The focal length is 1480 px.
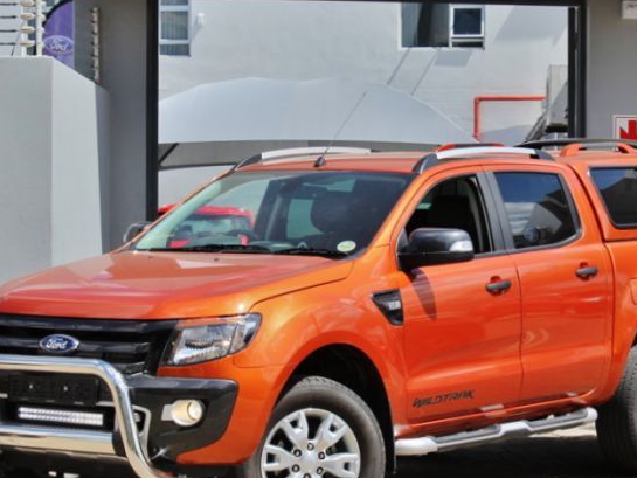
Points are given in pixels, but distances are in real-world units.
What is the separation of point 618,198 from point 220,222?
267 centimetres

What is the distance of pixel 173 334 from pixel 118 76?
5420mm

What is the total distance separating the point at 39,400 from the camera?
6888mm

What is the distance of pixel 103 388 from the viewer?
668cm

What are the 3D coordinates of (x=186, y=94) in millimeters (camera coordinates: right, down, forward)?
(-1092, -1198, 12260)

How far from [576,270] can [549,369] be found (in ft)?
2.10

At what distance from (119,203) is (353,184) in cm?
393

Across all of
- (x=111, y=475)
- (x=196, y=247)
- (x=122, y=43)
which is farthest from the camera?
(x=122, y=43)

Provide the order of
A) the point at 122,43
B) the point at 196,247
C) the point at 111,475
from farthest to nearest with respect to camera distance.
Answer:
the point at 122,43 → the point at 196,247 → the point at 111,475

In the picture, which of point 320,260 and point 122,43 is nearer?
point 320,260

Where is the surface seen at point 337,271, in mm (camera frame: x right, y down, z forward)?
(92, 162, 7299)

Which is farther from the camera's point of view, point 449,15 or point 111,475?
point 449,15

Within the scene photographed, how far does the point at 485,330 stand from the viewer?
7988 millimetres

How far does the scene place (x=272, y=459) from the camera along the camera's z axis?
22.7ft

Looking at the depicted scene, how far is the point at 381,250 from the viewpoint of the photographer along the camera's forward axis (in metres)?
7.60

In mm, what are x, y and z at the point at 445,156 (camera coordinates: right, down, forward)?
(726, -473, 8423)

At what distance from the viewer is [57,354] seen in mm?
6865

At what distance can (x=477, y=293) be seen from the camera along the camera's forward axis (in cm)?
795

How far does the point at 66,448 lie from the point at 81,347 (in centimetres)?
46

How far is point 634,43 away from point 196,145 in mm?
3762

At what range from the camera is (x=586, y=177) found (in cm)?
918

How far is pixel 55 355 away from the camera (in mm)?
6865

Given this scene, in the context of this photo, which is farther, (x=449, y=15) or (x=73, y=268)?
(x=449, y=15)
